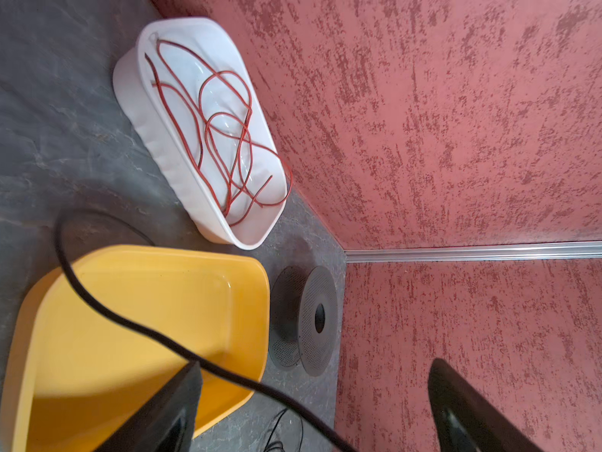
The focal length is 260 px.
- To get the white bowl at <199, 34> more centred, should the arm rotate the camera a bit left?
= yes
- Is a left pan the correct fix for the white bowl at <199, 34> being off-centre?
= yes
